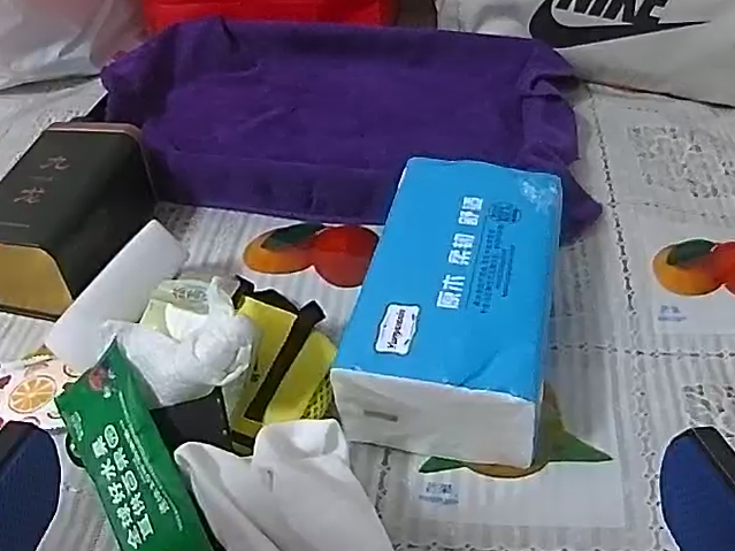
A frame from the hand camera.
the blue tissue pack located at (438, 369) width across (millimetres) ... 87
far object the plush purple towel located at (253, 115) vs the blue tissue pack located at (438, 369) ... plush purple towel
